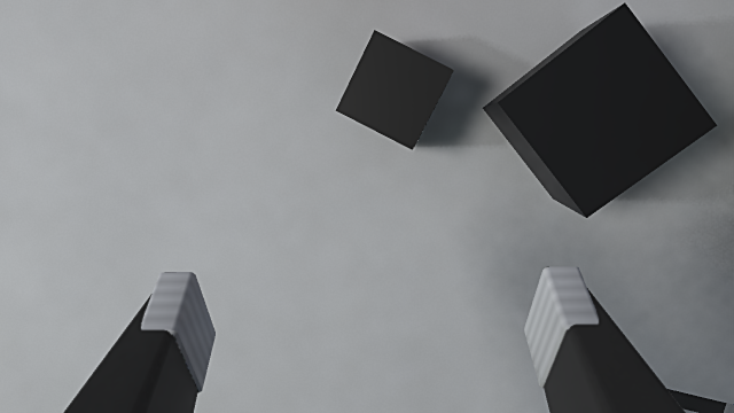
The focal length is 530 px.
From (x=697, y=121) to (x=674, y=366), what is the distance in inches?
4.65

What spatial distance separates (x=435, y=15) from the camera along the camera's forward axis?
0.220m

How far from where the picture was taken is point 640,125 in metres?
0.171

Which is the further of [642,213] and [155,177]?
[155,177]

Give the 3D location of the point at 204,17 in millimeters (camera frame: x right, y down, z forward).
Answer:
(-71, -82, 231)

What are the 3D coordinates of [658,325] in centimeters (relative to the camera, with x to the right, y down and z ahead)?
(12.6, 5.1, 22.8)

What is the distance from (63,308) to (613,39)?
0.266 m

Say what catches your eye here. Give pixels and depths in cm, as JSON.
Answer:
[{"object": "cube", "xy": [599, 114], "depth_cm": 17.2}, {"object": "block", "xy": [393, 90], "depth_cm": 19.5}]

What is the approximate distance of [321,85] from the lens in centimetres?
23.0

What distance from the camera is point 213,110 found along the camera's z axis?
23.7 centimetres

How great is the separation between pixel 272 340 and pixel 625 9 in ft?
0.643

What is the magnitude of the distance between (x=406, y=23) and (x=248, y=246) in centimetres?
12.1

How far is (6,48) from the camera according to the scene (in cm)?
24.4

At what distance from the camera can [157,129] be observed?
24.1 centimetres

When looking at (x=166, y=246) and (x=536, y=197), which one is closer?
(x=536, y=197)

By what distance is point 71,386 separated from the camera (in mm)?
266

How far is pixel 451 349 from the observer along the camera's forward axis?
0.789 feet

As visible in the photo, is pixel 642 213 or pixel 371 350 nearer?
pixel 642 213
